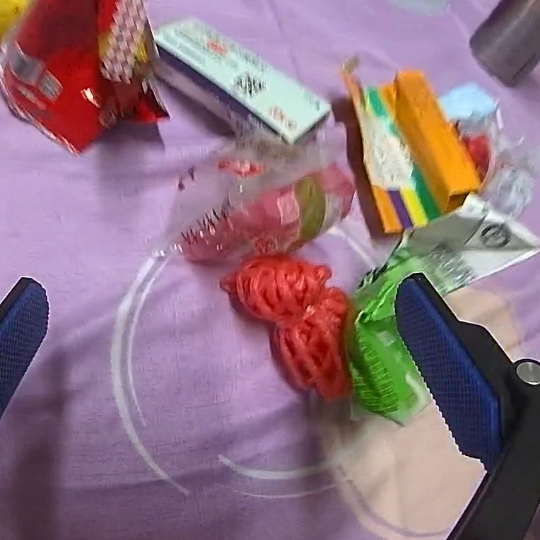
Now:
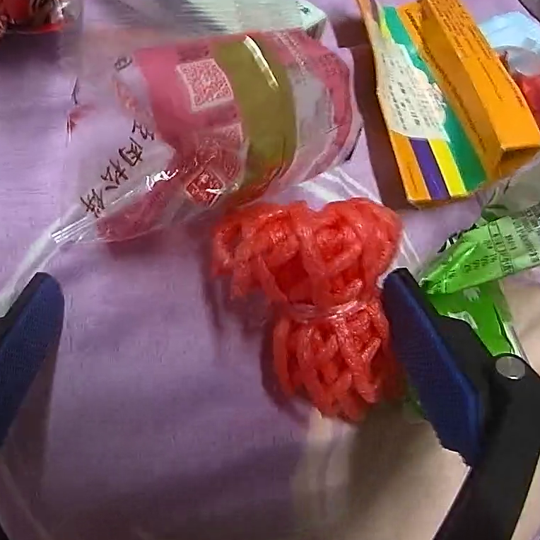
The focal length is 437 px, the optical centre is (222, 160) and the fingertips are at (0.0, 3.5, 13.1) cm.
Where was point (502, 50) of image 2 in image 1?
[455, 120]
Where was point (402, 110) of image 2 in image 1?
[381, 169]
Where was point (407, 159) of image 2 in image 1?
[385, 203]
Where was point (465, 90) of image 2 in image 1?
[425, 152]
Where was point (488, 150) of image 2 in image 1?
[441, 195]
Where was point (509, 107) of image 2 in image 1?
[456, 164]
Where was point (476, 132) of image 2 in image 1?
[433, 181]
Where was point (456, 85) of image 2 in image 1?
[419, 147]
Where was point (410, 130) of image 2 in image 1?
[386, 183]
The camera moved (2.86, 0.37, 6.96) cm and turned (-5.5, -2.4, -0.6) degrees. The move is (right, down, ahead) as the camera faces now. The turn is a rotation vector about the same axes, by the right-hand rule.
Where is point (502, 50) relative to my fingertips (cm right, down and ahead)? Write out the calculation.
In image 1: (455, 120)
Lens distortion: too large to triangulate
Depth ≈ 16.0 cm
Right of the camera ≈ 12.4 cm
Down from the camera ≈ -4.8 cm
From the fingertips = (right, down, depth) - fingertips = (12.4, -4.8, 16.0) - (0.0, 3.5, 13.1) = (12.4, -8.3, 2.9) cm
Between the fingers? no
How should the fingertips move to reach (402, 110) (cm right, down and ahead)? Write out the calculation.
In image 1: (381, 169)
Lens distortion: too large to triangulate
Depth ≈ 15.9 cm
Right of the camera ≈ 7.0 cm
Down from the camera ≈ -1.9 cm
From the fingertips = (right, down, depth) - fingertips = (7.0, -1.9, 15.9) - (0.0, 3.5, 13.1) = (7.0, -5.4, 2.8) cm
Between the fingers? no
